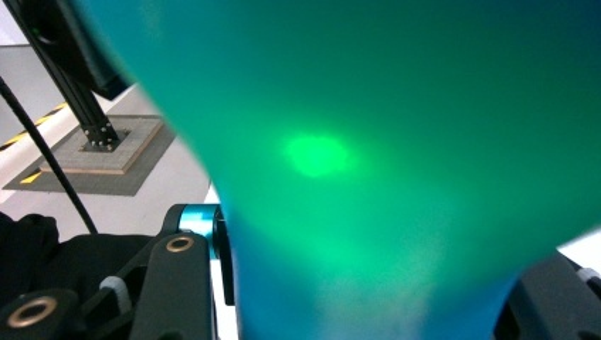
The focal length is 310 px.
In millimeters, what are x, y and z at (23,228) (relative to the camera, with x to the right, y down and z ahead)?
(-298, 64, 330)

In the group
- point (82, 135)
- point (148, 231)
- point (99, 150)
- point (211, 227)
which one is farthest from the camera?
point (82, 135)

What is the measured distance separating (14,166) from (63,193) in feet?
1.543

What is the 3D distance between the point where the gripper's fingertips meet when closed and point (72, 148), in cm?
189.3

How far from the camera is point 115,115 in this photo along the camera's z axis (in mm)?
1829

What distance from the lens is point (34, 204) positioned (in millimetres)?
1337

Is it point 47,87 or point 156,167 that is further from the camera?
point 47,87

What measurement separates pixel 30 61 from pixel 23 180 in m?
2.012

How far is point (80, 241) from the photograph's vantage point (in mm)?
327

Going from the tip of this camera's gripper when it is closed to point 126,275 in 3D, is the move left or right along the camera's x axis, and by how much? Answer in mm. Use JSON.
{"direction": "left", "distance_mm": 50}

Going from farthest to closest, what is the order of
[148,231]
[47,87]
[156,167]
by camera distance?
[47,87] → [156,167] → [148,231]

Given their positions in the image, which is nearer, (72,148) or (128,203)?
(128,203)

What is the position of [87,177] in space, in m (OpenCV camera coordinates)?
(-0.976, 0.038, 1.402)

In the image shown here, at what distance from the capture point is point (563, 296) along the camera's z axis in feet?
0.206

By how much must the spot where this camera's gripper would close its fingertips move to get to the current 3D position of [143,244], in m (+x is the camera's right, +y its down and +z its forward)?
(-0.184, 0.078, 0.231)

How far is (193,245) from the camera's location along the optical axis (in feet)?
0.243

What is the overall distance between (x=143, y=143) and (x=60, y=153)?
421 millimetres

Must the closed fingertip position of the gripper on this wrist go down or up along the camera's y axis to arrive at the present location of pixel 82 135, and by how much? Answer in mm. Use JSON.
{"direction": "up", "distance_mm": 193}

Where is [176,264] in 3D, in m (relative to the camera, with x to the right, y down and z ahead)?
(-0.027, 0.021, 0.068)

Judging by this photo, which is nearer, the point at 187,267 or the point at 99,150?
the point at 187,267

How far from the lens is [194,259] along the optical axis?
6.9cm

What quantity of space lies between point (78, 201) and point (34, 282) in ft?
0.736

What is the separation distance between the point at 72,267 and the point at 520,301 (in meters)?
0.362

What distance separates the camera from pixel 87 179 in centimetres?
139.0

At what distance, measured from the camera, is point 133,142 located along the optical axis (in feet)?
5.187

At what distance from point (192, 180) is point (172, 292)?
4.439 feet

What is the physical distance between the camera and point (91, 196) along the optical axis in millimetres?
1303
